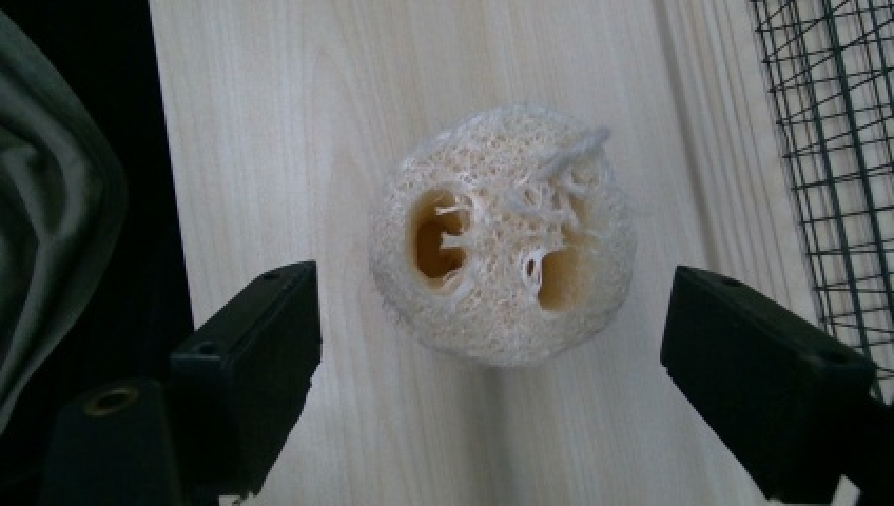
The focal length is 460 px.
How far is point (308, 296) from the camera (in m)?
0.092
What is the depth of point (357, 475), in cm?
17.9
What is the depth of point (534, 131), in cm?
10.4
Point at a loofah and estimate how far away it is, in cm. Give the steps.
Pixel: (504, 232)
Edges: (374, 272), (627, 206)
Apparent size = sqrt((627 - 374)**2 + (272 - 206)**2) = 261 px
True size ~ 6.1 cm
Depth = focal length * true size / apparent size = 460 * 6.1 / 261 = 10.8 cm
